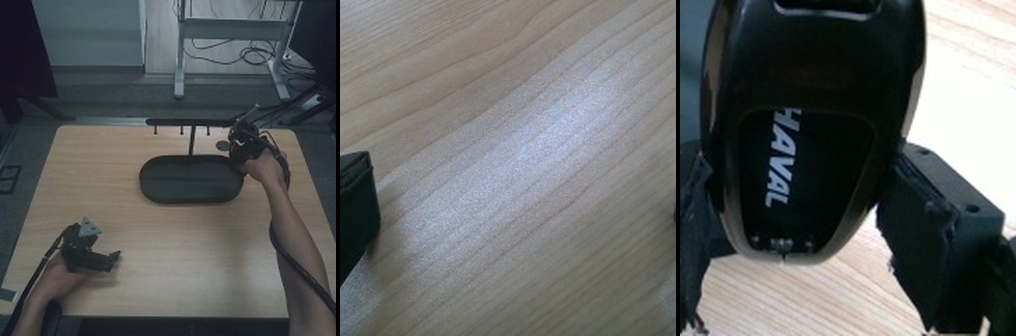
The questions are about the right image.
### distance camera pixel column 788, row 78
Approximately 0.07 m.

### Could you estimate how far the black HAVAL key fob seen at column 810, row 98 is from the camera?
I'd say 0.08 m.

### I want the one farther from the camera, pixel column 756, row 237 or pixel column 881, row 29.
Pixel column 756, row 237, by depth.

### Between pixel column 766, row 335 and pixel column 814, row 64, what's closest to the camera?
The nearer one is pixel column 814, row 64.

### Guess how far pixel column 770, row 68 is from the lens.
I'd say 0.07 m.

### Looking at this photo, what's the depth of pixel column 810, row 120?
Close to 0.08 m.

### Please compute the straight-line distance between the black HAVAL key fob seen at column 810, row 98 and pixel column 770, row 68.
roughly 0.01 m

